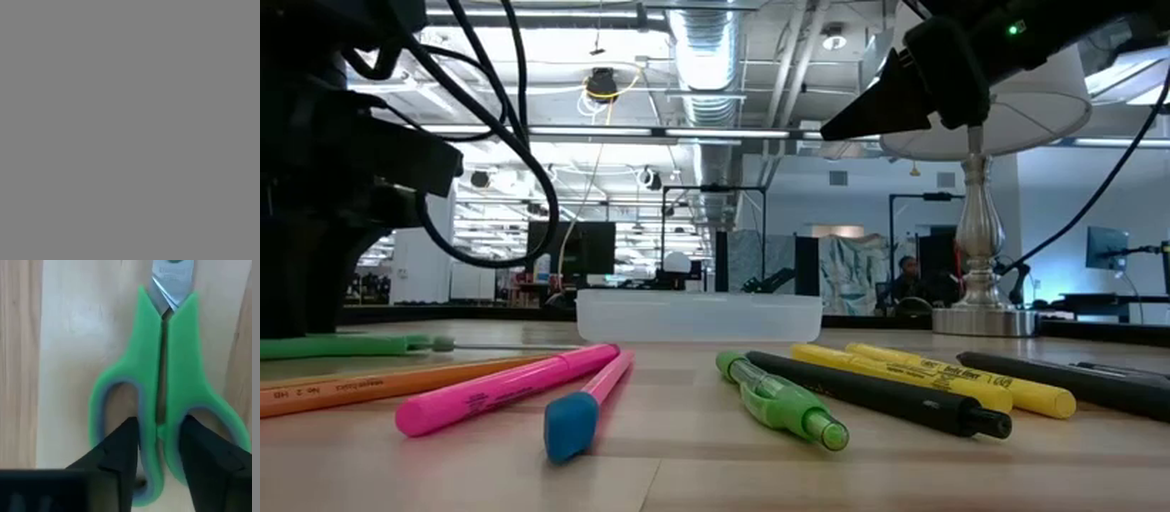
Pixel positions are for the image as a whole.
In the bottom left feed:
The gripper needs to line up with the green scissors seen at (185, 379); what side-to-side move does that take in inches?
0.4 inches to the right
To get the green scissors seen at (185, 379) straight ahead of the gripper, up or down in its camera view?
up
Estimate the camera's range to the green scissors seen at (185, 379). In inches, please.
3.7 inches
